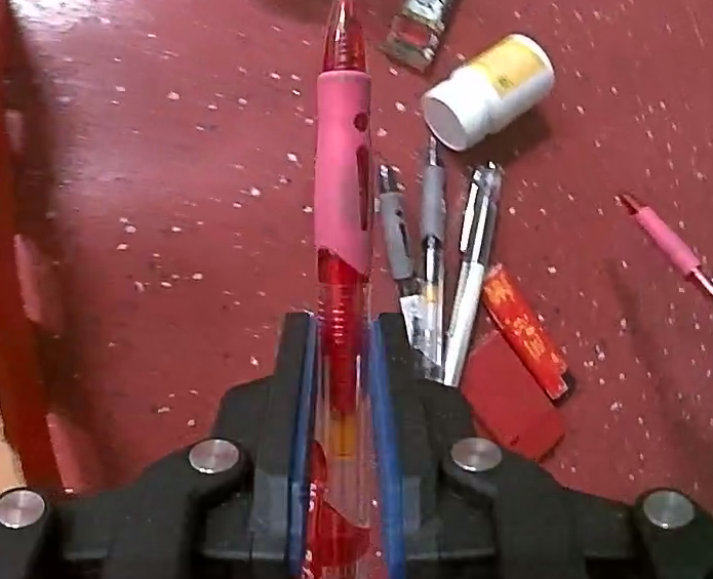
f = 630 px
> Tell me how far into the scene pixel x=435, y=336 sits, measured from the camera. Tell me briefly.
The camera is 0.303 m from pixel x=435, y=336.
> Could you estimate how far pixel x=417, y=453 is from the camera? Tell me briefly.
Approximately 0.085 m.
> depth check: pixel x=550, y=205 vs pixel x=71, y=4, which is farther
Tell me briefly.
Pixel x=550, y=205, by depth.
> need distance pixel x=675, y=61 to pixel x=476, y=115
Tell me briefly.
Somewhere around 0.197 m.
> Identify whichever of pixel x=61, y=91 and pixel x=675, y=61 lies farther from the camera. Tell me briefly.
Pixel x=675, y=61 is farther.
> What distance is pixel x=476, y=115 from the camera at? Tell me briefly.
It's about 0.289 m away.
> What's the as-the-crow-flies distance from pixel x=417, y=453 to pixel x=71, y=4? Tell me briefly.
Around 0.286 m, point to point.
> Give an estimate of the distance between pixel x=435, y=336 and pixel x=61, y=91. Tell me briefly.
I get 0.215 m.
